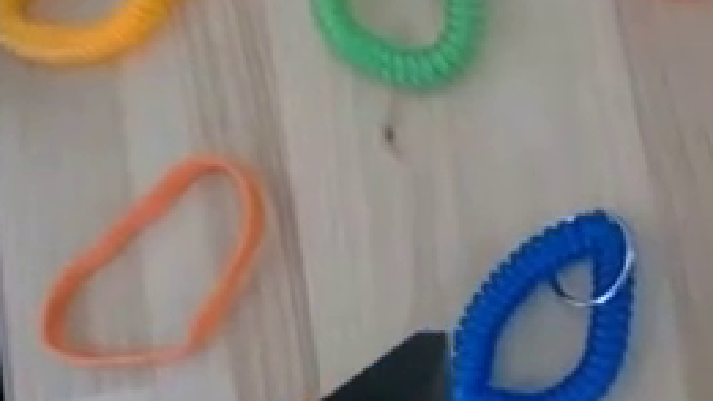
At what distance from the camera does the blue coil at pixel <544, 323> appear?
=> 218 mm
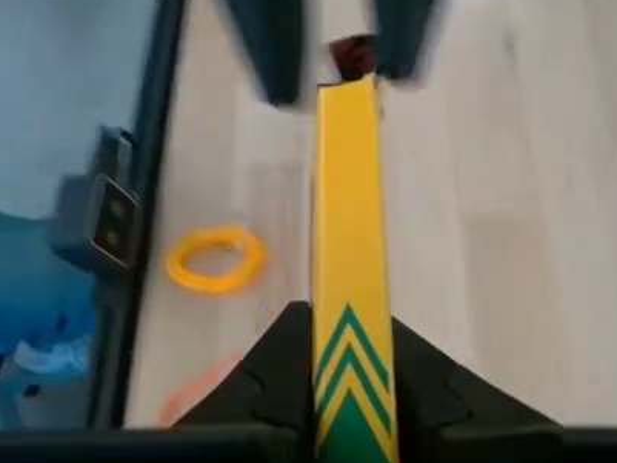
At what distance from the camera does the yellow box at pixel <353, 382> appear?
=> 64 mm
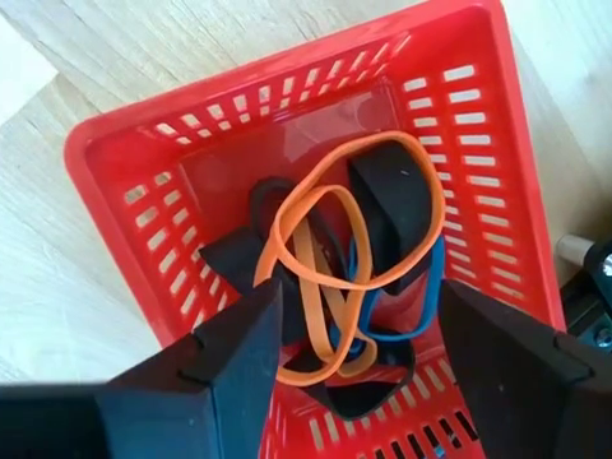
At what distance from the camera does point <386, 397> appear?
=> 162 mm
